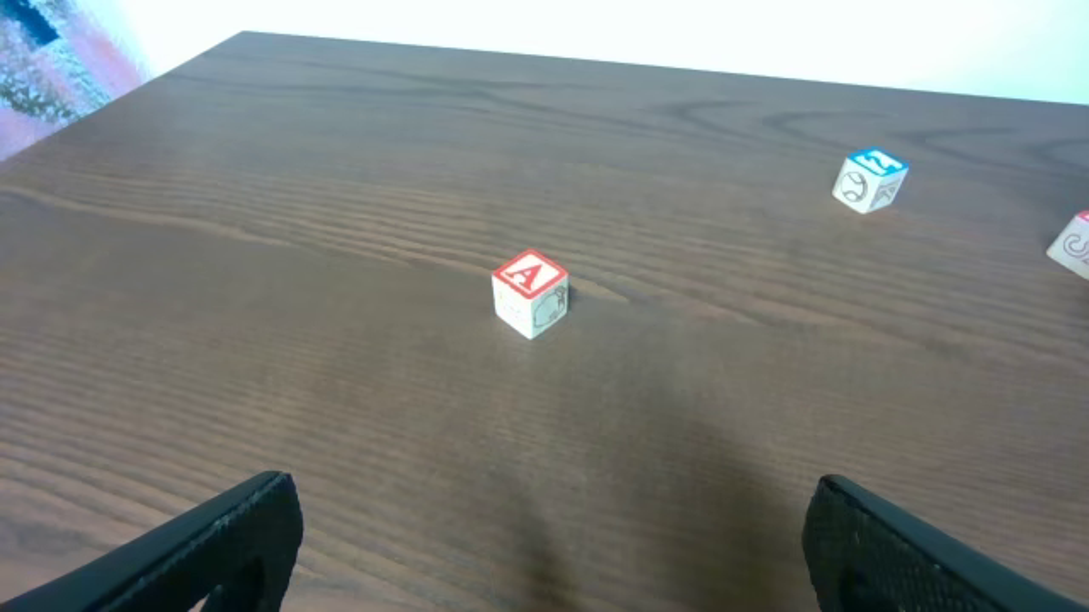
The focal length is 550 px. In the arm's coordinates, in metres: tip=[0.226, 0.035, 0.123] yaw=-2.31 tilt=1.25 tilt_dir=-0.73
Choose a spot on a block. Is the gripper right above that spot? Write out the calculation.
Block: pixel (531, 281)
Where the gripper would land: below the picture
Offset right in the picture ≈ -0.010 m
Offset up in the picture ≈ 0.170 m
Picture right, in the arm's axes = (cos(yaw), sin(yaw)) = (cos(-2.31), sin(-2.31)) = (-0.674, -0.739)
Picture up, in the arm's axes = (-sin(yaw), cos(yaw)) = (0.739, -0.674)
Move = offset right × picture right + offset up × picture up = -0.010 × (-0.674, -0.739) + 0.170 × (0.739, -0.674) = (0.132, -0.107) m
New position = tip + move = (0.226, 0.035) + (0.132, -0.107) = (0.358, -0.072) m
Length of the move = √(0.132² + (-0.107)²) = 0.170 m
Lined up (within 0.02 m)? 0.170 ≥ 0.02, so no
